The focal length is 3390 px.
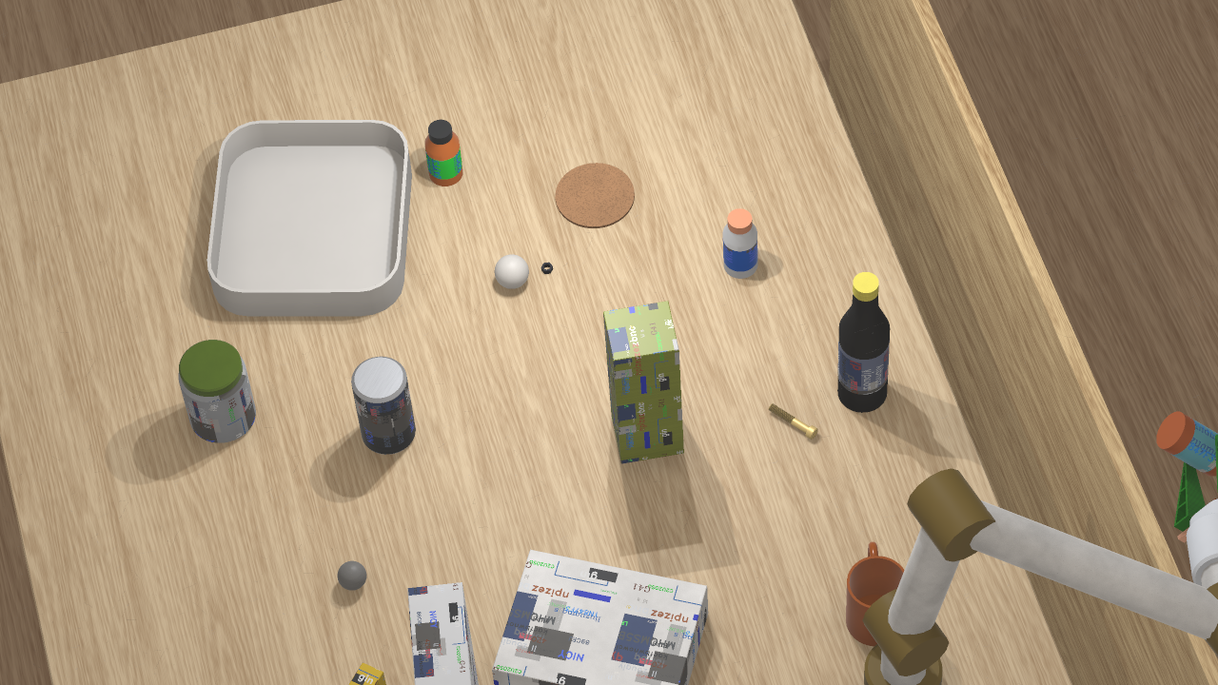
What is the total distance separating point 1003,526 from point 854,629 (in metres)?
0.357

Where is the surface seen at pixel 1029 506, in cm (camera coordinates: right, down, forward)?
(54.3, 21.2, 438.4)

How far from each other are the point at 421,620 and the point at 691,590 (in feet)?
1.177

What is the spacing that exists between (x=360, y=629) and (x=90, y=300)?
59.7 cm

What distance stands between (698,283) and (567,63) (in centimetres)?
39.3

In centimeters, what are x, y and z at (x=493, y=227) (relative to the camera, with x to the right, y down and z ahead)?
(-14.6, -14.4, 427.0)

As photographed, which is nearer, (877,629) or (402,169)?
(877,629)

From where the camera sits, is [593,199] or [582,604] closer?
[582,604]

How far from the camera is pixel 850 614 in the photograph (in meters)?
3.886

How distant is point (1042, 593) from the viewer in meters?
4.434

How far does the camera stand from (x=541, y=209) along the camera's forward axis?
14.049 feet

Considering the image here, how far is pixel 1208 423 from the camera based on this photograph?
5009 mm

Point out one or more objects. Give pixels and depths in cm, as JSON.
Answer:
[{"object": "bottle", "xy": [740, 244], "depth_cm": 415.1}, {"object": "jar", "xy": [216, 391], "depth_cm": 401.4}]

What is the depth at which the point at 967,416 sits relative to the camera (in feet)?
15.119

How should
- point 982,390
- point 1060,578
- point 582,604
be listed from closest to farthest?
point 1060,578 → point 582,604 → point 982,390

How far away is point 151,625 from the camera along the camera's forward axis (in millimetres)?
3968

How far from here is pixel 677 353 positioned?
12.761 ft

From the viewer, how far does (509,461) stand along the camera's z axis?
407.3 centimetres
